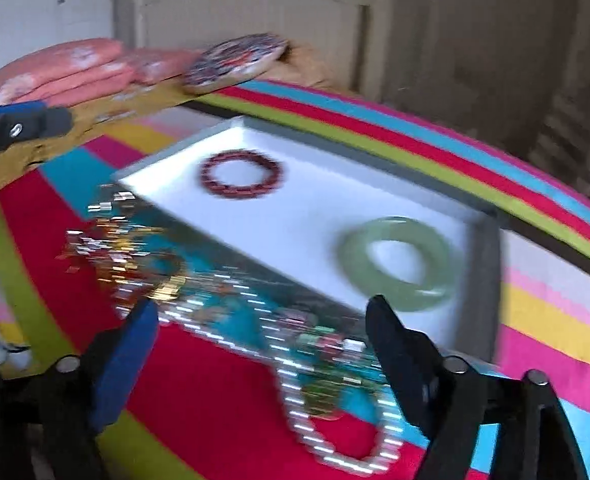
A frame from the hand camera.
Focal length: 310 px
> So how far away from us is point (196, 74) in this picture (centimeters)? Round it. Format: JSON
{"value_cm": 93}
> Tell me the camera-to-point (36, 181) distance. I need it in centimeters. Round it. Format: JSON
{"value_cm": 27}
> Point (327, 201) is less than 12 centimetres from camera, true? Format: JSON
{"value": false}
